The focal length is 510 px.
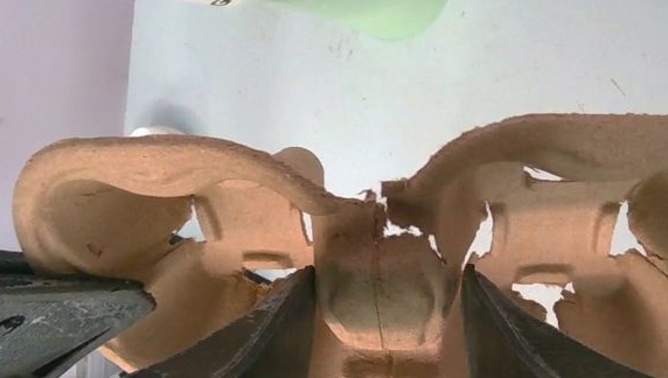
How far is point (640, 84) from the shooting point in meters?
0.35

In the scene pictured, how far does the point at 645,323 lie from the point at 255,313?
0.11 meters

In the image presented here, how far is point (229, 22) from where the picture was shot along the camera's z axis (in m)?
0.55

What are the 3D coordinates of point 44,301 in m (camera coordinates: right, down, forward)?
(-0.084, 0.034, 0.156)

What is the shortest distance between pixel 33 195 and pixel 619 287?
0.559 ft

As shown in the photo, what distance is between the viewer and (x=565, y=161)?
0.12 meters

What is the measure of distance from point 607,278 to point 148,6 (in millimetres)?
600

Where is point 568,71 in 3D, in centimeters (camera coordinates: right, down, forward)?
(17.9, -9.0, 37.2)

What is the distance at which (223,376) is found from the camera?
7.6 centimetres

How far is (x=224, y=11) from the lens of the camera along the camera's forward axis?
0.55m

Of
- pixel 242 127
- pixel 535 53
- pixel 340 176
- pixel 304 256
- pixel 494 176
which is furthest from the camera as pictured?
pixel 242 127

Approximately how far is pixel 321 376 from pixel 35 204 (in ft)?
0.31

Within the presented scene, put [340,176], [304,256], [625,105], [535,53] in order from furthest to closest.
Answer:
[340,176] > [535,53] > [625,105] > [304,256]

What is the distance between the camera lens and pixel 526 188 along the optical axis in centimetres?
13.5

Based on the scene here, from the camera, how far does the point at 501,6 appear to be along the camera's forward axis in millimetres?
396

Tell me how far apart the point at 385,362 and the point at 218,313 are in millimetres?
71

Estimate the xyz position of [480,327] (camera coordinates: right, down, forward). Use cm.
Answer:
(3.4, 3.2, 11.1)

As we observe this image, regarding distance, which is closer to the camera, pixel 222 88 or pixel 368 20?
pixel 368 20

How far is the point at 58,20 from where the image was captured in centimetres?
62.1

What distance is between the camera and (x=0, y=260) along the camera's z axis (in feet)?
0.53

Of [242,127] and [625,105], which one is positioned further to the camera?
[242,127]

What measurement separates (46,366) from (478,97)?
350mm

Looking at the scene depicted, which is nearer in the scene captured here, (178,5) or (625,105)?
(625,105)
